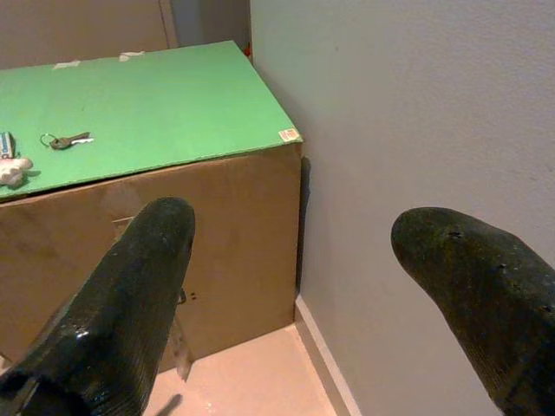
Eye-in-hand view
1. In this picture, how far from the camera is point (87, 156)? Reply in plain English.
I'd estimate 43.7 cm.
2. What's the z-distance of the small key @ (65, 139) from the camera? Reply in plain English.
About 46.2 cm.
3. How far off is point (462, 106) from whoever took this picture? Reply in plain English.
It's roughly 24.7 cm from the lens.
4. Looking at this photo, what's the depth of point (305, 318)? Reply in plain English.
72.6 cm from the camera.
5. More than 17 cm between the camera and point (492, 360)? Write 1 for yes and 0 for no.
0
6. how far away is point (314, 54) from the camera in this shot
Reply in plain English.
That's 43.8 cm.
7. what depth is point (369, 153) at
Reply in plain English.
Roughly 37.1 cm from the viewpoint.
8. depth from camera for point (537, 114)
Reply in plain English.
The depth is 20.0 cm.
